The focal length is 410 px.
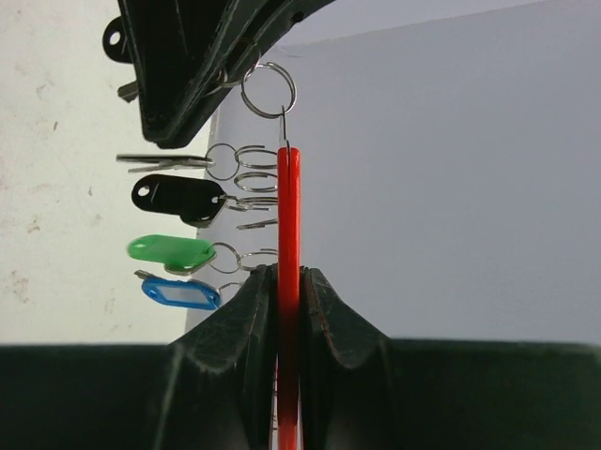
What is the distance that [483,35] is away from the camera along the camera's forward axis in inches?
30.82

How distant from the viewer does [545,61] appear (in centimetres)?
73.2

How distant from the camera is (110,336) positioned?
22.17 inches

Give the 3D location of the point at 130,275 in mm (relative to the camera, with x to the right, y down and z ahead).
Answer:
(-255, 75, 608)

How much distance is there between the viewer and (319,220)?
77.8cm

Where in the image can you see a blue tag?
(178, 293)

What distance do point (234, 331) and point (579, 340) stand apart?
0.676 m

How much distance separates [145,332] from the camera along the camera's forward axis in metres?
0.638

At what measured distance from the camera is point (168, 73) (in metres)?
0.162

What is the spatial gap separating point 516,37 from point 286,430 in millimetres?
874

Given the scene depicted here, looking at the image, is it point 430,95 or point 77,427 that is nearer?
point 77,427

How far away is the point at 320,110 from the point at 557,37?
450 mm

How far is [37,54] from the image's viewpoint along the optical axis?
459mm

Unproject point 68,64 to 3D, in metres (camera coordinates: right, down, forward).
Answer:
(-0.292, -0.202, 0.503)

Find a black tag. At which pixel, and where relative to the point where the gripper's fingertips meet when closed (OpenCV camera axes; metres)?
[178,197], offset (-0.054, -0.031, 0.049)

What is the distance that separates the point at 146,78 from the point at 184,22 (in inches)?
1.05

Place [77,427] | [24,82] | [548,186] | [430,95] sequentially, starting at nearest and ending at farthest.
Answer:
[77,427] < [24,82] < [548,186] < [430,95]

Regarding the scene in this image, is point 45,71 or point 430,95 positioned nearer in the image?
point 45,71

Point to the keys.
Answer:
(158, 160)

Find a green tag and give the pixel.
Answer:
(173, 250)

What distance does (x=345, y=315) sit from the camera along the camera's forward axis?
9.5 cm
